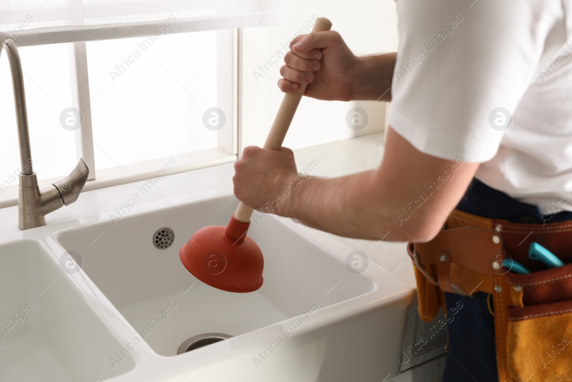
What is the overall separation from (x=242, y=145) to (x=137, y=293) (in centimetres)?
48

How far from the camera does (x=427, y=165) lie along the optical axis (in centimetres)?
49

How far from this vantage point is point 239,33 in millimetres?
1312

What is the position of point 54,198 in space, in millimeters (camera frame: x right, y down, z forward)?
(-434, 15, 1029)

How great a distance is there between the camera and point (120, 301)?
1.08m

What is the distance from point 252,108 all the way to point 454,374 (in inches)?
32.2

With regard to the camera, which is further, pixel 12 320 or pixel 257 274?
pixel 12 320

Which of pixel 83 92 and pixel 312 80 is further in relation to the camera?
pixel 83 92

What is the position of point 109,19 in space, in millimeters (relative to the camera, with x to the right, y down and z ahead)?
(-344, -334, 1070)

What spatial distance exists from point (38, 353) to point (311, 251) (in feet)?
1.68

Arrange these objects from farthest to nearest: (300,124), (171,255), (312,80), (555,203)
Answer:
(300,124) > (171,255) > (312,80) > (555,203)

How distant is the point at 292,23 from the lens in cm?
139

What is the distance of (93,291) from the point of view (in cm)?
82

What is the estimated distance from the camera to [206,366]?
684 mm

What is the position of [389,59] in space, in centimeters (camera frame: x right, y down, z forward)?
(16, -21, 87)

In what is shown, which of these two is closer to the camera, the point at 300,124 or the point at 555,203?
the point at 555,203

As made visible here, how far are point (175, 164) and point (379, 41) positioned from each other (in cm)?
69

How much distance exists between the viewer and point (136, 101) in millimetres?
1366

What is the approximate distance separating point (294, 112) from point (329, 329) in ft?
1.01

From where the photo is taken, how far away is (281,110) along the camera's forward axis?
0.74 meters

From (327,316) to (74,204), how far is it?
0.63 m

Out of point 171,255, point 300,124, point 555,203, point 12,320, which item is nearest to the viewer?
point 555,203

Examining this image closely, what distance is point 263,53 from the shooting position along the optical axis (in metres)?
1.34
